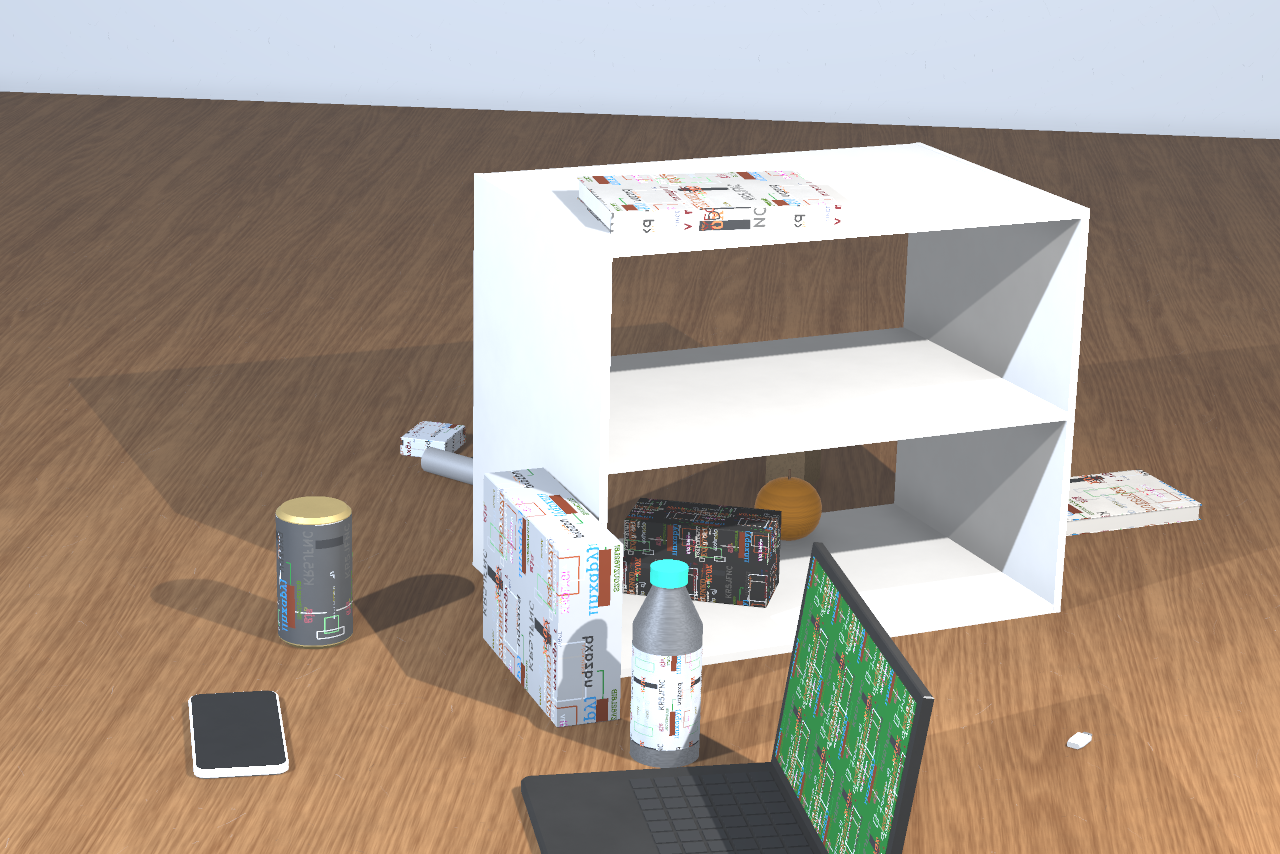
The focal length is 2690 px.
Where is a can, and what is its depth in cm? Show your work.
Pixel: (314, 572)
Opposite edges: (313, 496), (315, 648)
Size in pixels = √((315 - 313)² + (648 - 496)²) = 152 px
True size ≈ 13.3 cm
Distance from the camera = focal length · true size / size in pixels = 2690 · 13.3 / 152 = 235.4 cm
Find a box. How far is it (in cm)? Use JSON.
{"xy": [432, 438], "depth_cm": 287.4}
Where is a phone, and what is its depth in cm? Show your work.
Pixel: (237, 735)
Opposite edges: (191, 737), (283, 731)
Size in pixels = √((283 - 191)² + (737 - 731)²) = 92 px
True size ≈ 7.3 cm
Distance from the camera = focal length · true size / size in pixels = 2690 · 7.3 / 92 = 213.4 cm
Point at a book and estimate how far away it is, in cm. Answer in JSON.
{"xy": [1124, 502], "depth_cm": 273.3}
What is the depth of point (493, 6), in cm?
470.1
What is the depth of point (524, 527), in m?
2.24
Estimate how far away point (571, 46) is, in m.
4.71
